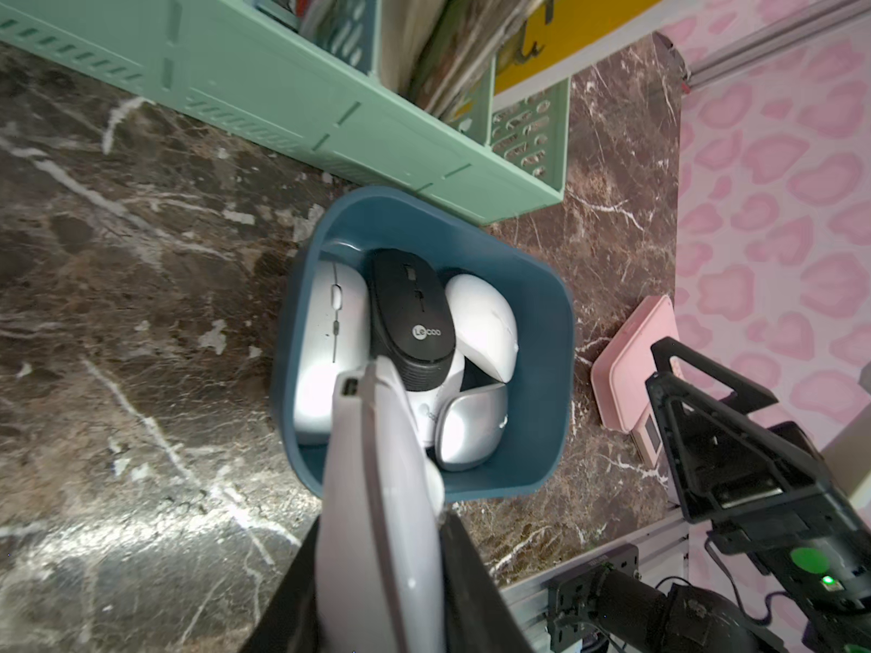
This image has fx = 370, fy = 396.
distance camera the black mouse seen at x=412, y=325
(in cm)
24.1 centimetres.
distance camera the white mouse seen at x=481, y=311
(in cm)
28.6 centimetres.
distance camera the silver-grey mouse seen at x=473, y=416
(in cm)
27.1 centimetres.
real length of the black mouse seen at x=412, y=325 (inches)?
3.7 inches.
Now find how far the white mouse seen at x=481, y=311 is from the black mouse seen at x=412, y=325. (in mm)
74 millimetres.
